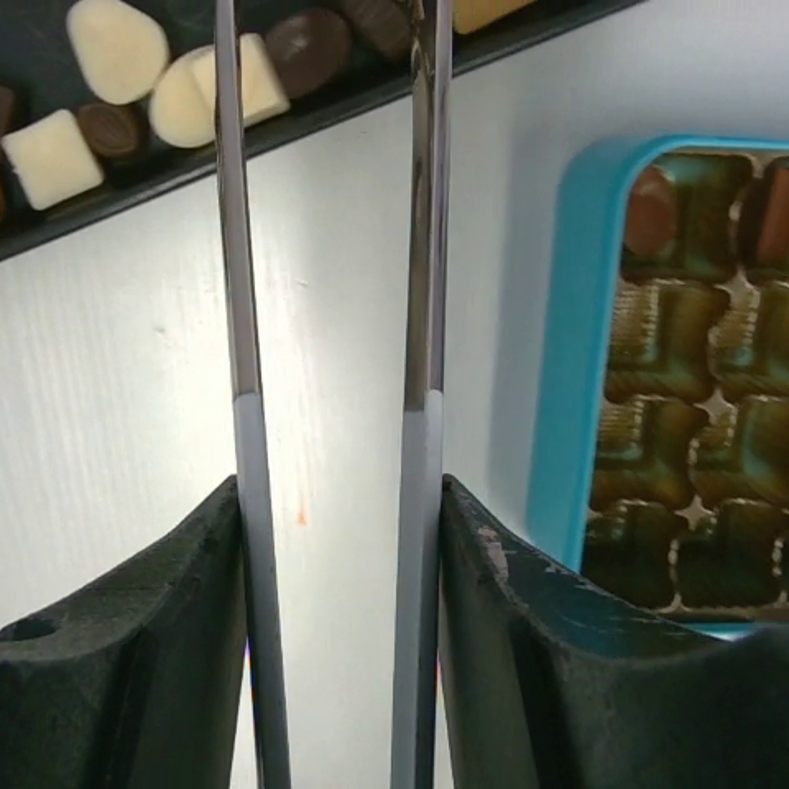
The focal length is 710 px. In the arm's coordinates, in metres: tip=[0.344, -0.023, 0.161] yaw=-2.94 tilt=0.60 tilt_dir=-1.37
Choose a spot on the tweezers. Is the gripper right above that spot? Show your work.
Tweezers: at (419, 484)
Going straight down, the gripper lands at: (346, 340)
Error right in the picture ≈ 0.014 m
Error up in the picture ≈ 0.012 m, after correcting for the viewing angle (in raw pixels, the point is below the landing spot)
Picture right, in the arm's axes = (cos(yaw), sin(yaw)) = (cos(-2.94), sin(-2.94)) = (-0.980, -0.200)
Picture up, in the arm's axes = (-sin(yaw), cos(yaw)) = (0.200, -0.980)
Move = error right × picture right + error up × picture up = 0.014 × (-0.980, -0.200) + 0.012 × (0.200, -0.980) = (-0.011, -0.015) m
Target = tip + move = (0.344, -0.023) + (-0.011, -0.015) = (0.333, -0.038) m
Length of the move = √((-0.011)² + (-0.015)²) = 0.019 m
Lined up (within 0.02 m)? 0.019 < 0.02, so yes
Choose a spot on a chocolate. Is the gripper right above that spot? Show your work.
Chocolate: at (308, 40)
Going straight down, the gripper lands at: (346, 340)
Error right in the picture ≈ -0.012 m
Error up in the picture ≈ 0.109 m
Picture right, in the arm's axes = (cos(yaw), sin(yaw)) = (cos(-2.94), sin(-2.94)) = (-0.980, -0.200)
Picture up, in the arm's axes = (-sin(yaw), cos(yaw)) = (0.200, -0.980)
Move = error right × picture right + error up × picture up = -0.012 × (-0.980, -0.200) + 0.109 × (0.200, -0.980) = (0.034, -0.104) m
Target = tip + move = (0.344, -0.023) + (0.034, -0.104) = (0.378, -0.127) m
Length of the move = √(0.034² + (-0.104)²) = 0.109 m
Lined up (within 0.02 m)? 0.109 ≥ 0.02, so no
